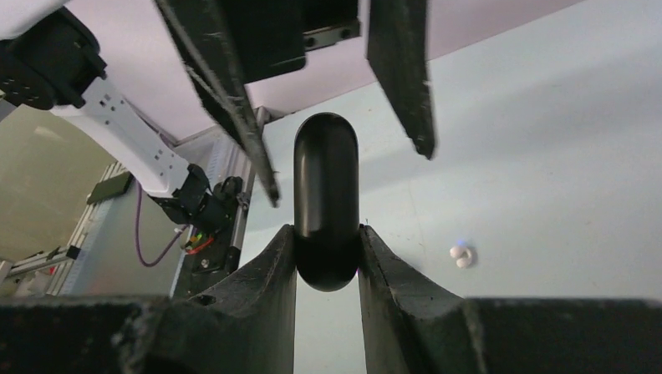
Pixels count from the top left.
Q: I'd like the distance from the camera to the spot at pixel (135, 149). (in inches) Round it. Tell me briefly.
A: The depth of the spot at pixel (135, 149) is 19 inches.
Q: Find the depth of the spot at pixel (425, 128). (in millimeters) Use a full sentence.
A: Looking through the camera, the spot at pixel (425, 128) is about 152 millimeters away.
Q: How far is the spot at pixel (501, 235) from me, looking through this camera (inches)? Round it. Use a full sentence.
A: From the viewpoint of this photo, the spot at pixel (501, 235) is 17 inches away.
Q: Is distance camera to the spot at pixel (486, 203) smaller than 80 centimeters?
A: Yes
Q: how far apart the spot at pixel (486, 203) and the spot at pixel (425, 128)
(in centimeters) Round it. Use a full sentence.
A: The spot at pixel (486, 203) and the spot at pixel (425, 128) sit about 35 centimeters from each other.
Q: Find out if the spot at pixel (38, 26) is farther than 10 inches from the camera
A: Yes
